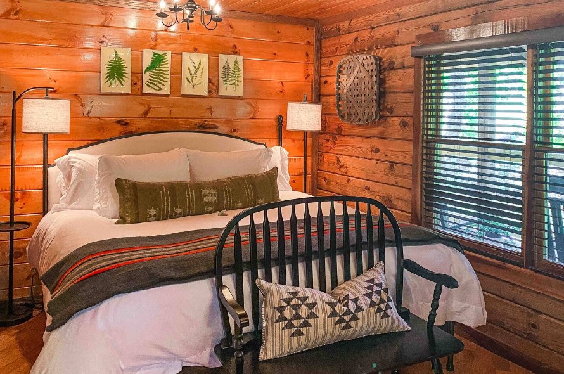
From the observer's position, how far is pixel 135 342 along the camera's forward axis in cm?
208

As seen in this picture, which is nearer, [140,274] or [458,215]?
[140,274]

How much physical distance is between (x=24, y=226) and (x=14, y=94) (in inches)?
34.0

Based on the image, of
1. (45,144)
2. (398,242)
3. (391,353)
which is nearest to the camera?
(391,353)

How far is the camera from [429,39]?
358 cm

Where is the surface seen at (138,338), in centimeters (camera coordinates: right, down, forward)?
(-55, 58, 208)

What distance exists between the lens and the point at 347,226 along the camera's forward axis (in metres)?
2.47

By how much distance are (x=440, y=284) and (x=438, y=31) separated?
1883mm

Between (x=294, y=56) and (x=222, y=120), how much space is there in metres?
0.90

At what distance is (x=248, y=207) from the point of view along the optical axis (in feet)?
11.8

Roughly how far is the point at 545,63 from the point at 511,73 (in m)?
0.22

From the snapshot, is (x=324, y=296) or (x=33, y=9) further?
(x=33, y=9)

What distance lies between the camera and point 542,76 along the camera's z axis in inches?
113

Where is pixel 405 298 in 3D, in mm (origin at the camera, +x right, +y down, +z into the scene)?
(618, 555, 2717)

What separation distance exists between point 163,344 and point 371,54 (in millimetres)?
2877

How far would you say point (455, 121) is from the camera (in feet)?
11.4

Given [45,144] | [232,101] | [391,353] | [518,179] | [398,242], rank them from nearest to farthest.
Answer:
[391,353], [398,242], [518,179], [45,144], [232,101]

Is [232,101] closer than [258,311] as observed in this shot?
No

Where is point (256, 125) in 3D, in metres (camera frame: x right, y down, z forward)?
(-0.22, -0.53, 4.68)

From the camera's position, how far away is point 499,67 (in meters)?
3.13

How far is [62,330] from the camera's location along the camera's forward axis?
203 centimetres

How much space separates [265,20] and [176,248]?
2.73 metres

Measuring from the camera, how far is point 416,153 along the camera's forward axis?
12.3 ft
